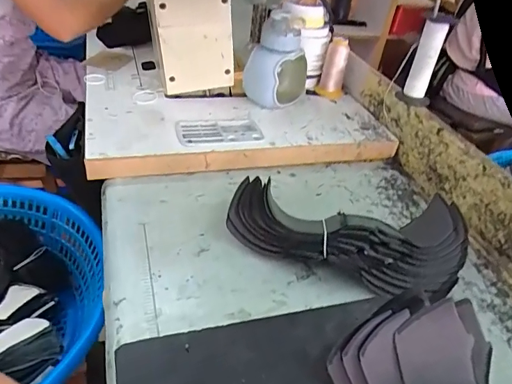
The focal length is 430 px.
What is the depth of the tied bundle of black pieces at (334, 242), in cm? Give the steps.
Edges: (228, 213), (467, 254)
True span ≈ 32.2 cm
Span in the image = √((467 − 228)² + (254 − 213)²) = 242 px
Distance = focal length × true span ÷ span in the image = 430 × 32.2 ÷ 242 = 57.2 cm
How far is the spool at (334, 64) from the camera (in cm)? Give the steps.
Edges: (345, 38), (326, 98)
True span ≈ 13.3 cm
Span in the image = √((345 − 326)² + (98 − 38)²) = 63 px
Distance = focal length × true span ÷ span in the image = 430 × 13.3 ÷ 63 = 90.8 cm
